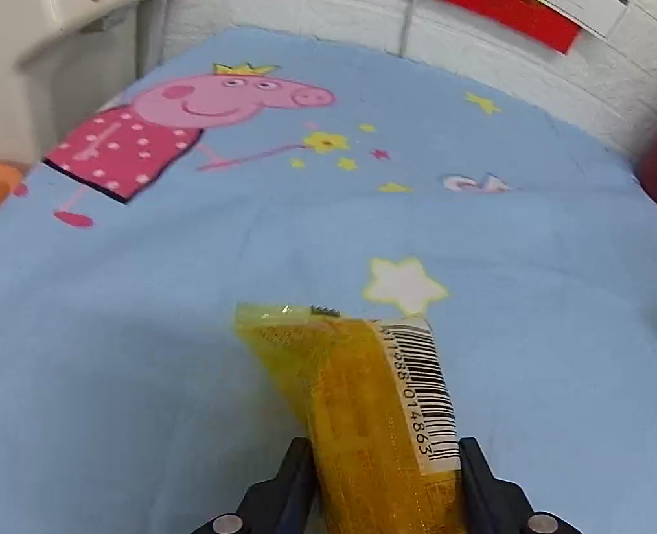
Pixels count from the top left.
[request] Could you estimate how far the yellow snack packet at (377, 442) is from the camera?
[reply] 8.5 cm
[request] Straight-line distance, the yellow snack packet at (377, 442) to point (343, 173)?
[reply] 17.8 cm
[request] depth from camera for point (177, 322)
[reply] 14.9 cm
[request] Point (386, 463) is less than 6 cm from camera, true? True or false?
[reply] false
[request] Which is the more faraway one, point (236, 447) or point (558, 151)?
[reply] point (558, 151)
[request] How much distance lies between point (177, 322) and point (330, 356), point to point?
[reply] 7.7 cm
